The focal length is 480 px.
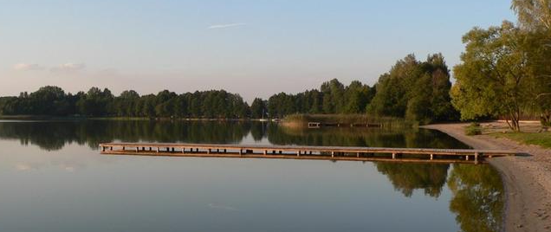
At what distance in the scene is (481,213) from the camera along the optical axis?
13.1m

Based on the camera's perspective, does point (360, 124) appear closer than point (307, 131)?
No

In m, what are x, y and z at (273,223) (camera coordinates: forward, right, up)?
(12.31, -0.06, -2.76)

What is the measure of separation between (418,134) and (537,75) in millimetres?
15968

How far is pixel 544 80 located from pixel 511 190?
984 inches

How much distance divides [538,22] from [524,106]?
22.3ft

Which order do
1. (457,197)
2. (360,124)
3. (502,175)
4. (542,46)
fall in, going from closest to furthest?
(457,197)
(502,175)
(542,46)
(360,124)

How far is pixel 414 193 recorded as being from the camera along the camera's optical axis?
16.8 meters

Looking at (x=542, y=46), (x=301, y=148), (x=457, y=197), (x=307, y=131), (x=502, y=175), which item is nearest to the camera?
(x=457, y=197)

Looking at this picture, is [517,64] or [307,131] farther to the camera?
[307,131]

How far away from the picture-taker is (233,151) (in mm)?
32385

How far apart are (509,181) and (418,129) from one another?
150 ft

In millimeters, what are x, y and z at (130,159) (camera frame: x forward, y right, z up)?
(27671, -8328, -2511)

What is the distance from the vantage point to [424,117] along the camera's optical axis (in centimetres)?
7148

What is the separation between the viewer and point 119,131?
64138mm

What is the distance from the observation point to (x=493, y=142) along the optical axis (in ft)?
114

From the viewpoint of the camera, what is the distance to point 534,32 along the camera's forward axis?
118 ft

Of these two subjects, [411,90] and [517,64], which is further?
[411,90]

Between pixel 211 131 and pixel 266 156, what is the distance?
37.0 m

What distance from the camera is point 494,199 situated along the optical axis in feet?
49.3

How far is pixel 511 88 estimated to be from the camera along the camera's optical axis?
38651mm

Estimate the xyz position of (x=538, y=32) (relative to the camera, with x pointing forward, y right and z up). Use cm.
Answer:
(3584, 1960, 623)

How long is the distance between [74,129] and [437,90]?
52.8 meters
